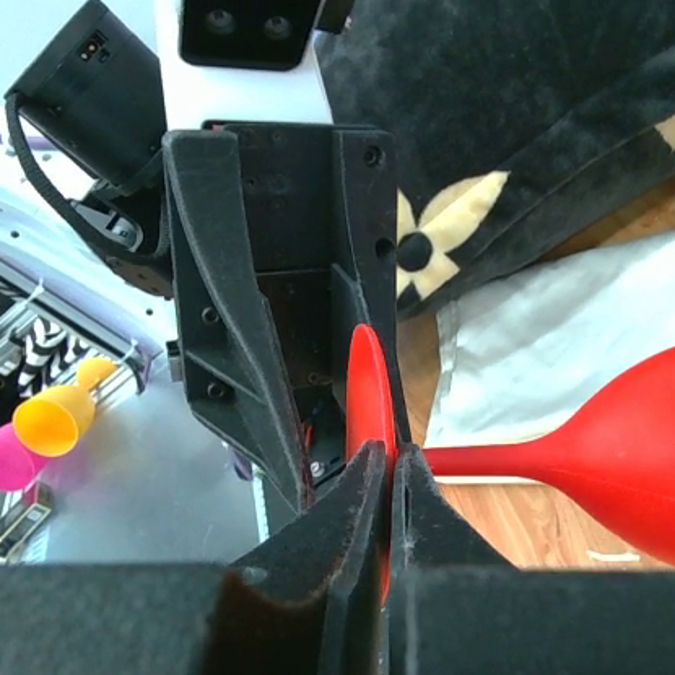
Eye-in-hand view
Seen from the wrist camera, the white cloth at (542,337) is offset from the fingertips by 4.1 inches to the right.
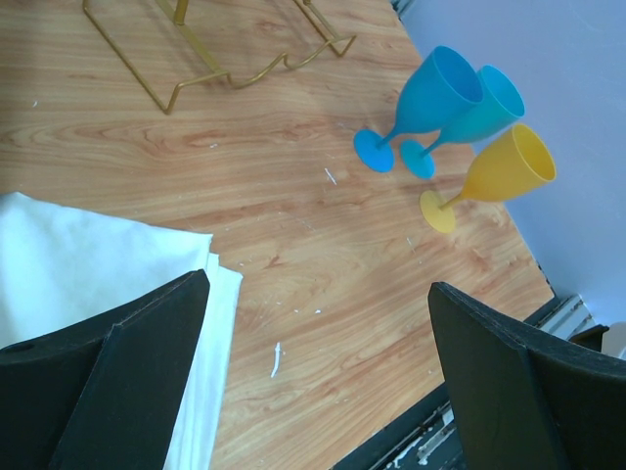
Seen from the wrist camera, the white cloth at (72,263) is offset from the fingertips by 7.7 inches to the left.
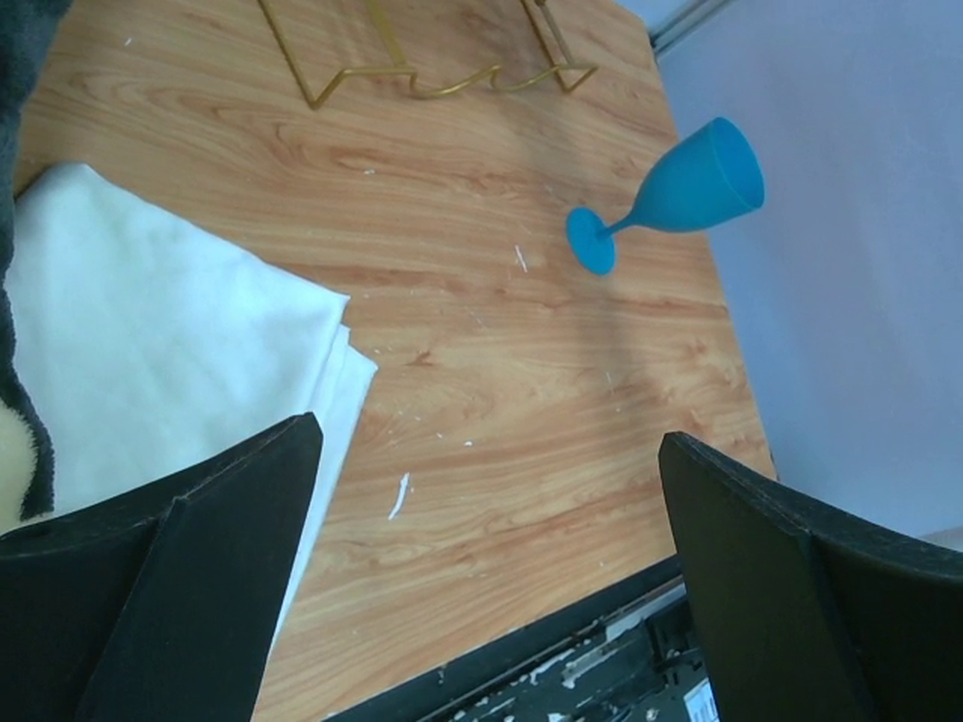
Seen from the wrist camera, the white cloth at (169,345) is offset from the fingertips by 6.8 inches to the left.
